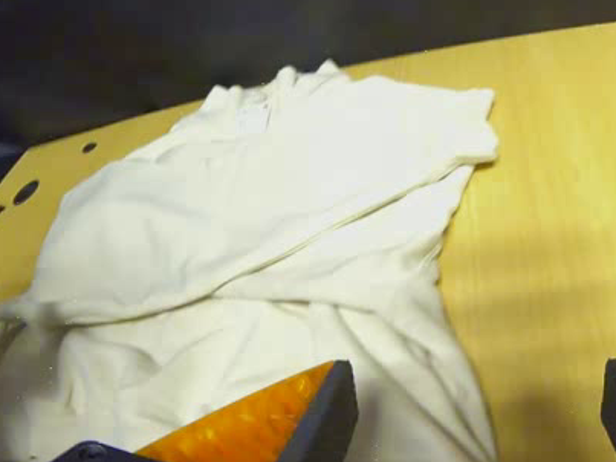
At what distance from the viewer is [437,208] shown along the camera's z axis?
32.7cm

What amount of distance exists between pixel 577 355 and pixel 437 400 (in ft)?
0.259

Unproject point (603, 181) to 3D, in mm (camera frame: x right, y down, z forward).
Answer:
(200, -35, 288)

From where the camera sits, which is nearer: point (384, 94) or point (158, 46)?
point (384, 94)

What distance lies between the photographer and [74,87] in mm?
599

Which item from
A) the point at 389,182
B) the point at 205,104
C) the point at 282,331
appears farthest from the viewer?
the point at 205,104

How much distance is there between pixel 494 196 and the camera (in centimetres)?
32.2

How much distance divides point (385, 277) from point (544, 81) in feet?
0.878

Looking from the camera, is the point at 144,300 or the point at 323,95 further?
the point at 323,95

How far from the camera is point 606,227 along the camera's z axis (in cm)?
26.5

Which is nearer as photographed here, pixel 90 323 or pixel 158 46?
pixel 90 323

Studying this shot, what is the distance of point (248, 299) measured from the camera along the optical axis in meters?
0.337

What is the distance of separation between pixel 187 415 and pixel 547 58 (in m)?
0.466

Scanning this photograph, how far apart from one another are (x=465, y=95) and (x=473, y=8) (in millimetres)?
127

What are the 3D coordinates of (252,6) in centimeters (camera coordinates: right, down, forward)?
(-7.1, -25.7, 46.3)

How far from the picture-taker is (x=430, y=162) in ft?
1.164

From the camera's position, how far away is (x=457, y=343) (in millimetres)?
251

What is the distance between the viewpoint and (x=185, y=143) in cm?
54.0

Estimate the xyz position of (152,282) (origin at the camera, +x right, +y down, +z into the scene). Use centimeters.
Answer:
(-12.8, 4.9, 38.3)

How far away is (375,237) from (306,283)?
61 mm

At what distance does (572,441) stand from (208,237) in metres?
0.316

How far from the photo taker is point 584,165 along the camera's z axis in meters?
0.305

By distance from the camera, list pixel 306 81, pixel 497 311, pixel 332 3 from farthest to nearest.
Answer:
pixel 306 81
pixel 332 3
pixel 497 311
